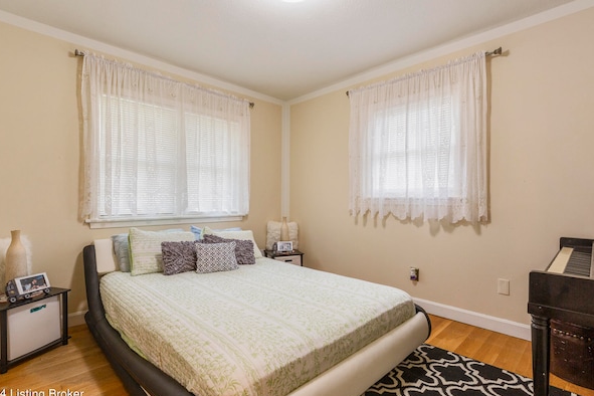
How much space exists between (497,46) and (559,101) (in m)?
0.71

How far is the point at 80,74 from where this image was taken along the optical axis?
275cm

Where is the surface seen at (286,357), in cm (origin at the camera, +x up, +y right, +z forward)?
(-71, -5, 135)

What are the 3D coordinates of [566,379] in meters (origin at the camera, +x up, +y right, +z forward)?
(-1.16, 1.72, 1.96)

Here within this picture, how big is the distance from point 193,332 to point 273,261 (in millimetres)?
1663

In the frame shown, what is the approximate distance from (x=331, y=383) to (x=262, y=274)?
125 centimetres

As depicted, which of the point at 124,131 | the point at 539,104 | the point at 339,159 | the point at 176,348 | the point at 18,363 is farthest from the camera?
the point at 339,159

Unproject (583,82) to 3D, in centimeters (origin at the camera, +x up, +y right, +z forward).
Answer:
(86, 215, 232)

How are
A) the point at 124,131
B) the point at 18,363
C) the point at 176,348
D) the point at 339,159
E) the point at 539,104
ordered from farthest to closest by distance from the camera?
the point at 339,159 > the point at 124,131 > the point at 539,104 > the point at 18,363 > the point at 176,348

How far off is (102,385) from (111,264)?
113 centimetres

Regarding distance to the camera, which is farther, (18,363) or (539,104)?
(539,104)

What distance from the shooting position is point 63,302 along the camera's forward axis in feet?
7.71

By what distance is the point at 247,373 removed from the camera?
122 cm

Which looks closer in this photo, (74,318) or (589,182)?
(589,182)

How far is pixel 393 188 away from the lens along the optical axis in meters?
3.33

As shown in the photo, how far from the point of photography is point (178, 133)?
131 inches

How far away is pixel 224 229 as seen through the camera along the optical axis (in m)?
3.65

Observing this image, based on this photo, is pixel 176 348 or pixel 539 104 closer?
pixel 176 348

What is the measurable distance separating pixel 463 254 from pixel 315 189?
1.96 metres

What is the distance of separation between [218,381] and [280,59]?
9.82 ft

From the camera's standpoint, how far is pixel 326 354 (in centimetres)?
150

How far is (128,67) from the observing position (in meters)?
2.97

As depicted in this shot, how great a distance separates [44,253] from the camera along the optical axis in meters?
2.57
